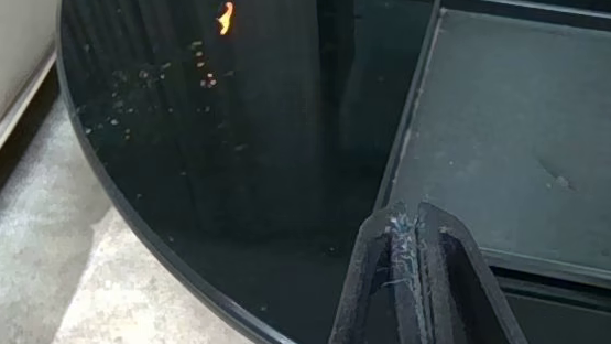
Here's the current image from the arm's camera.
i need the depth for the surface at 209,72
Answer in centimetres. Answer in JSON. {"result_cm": 53.9}
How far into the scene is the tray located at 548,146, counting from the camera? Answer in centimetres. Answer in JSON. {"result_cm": 46.3}
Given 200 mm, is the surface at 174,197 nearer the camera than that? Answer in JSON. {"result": false}
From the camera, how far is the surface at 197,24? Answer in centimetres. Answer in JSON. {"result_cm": 57.9}
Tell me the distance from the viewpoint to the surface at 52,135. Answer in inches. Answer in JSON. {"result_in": 45.5}
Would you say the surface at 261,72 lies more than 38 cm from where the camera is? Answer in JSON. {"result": true}
